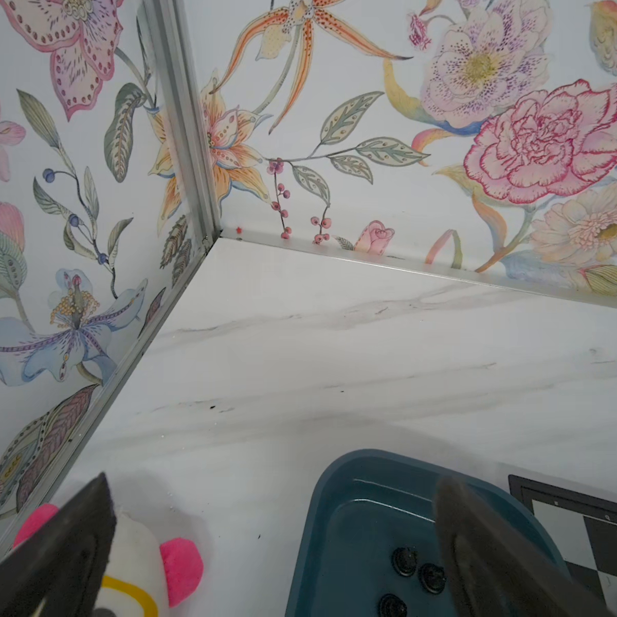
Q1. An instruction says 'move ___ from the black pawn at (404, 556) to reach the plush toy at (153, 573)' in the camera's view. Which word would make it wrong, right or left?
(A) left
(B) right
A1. (B)

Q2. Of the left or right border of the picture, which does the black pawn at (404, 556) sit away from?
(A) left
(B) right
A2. (A)

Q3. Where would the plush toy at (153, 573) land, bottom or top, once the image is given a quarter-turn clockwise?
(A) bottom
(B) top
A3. (B)

